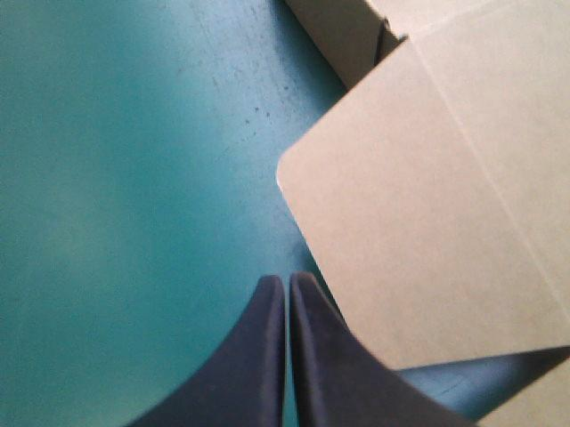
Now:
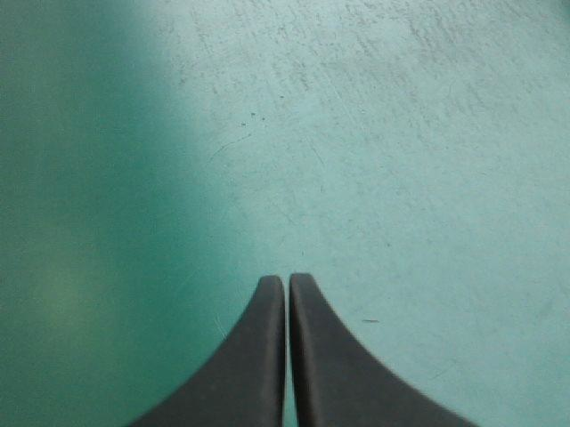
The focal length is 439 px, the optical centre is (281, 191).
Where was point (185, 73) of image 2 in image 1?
[182, 60]
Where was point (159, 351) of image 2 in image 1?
[178, 371]
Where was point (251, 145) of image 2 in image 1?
[256, 145]
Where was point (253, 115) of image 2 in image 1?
[257, 110]
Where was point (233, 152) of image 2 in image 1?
[238, 154]
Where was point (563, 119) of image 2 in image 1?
out of view
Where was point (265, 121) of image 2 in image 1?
[270, 117]
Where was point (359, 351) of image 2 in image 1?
on the gripper
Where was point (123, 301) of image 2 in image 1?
[138, 319]
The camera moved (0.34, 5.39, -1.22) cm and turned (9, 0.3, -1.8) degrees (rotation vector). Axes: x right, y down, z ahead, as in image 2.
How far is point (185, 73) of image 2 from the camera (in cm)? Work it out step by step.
Match in image 1: (182, 60)
Lens distortion: small
Without the rotation = (182, 60) rotated by (-9, -0.3, 1.8) degrees = (186, 129)
Parallax in y = 129 - 73 = 56 px
Pixels from centre = 129 - 191 = -62 px
Depth = (focal length * move down - pixels from centre * move ahead) / parallax = (439 * 5.39 - (-62) * (-1.22)) / 56 = (2366.21 - 75.64) / 56 = 2290.57 / 56 = 40.9 cm
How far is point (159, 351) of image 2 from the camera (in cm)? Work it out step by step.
Match in image 1: (178, 371)
Lens distortion: small
Without the rotation = (178, 371) rotated by (-9, -0.3, 1.8) degrees = (160, 454)
Parallax in y = 454 - 351 = 103 px
Pixels from centre = 454 - 191 = 263 px
Depth = (focal length * move down - pixels from centre * move ahead) / parallax = (439 * 5.39 - 263 * (-1.22)) / 103 = (2366.21 - (-320.86)) / 103 = 2687.07 / 103 = 26.1 cm
